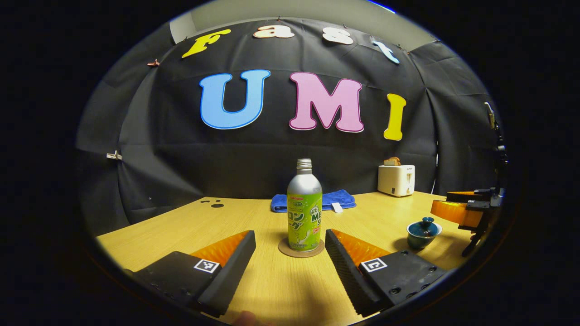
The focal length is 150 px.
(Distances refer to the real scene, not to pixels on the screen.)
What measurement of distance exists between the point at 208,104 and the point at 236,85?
0.177 metres

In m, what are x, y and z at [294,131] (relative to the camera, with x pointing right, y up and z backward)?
(0.006, 0.175, -0.653)

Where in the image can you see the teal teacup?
[423,232]

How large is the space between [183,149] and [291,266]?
752 millimetres

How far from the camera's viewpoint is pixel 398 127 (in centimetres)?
70.8

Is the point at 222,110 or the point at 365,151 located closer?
the point at 222,110

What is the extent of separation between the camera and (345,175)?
2.400ft

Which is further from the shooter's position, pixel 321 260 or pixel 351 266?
pixel 321 260

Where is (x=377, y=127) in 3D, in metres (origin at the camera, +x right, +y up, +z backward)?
(0.472, 0.244, -0.699)

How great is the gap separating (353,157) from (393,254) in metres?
0.714

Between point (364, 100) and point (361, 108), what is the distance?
72 millimetres

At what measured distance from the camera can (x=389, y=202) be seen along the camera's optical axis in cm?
55.0

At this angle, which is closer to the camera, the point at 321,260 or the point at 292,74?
the point at 321,260

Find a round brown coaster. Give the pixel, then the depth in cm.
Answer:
(302, 254), 23.0 cm

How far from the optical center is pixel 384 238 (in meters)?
0.253

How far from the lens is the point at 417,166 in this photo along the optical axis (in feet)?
2.516

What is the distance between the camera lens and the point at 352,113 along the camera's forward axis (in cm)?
65.6

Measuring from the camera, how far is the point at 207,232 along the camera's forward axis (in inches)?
11.77

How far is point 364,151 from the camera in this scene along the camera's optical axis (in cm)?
72.8
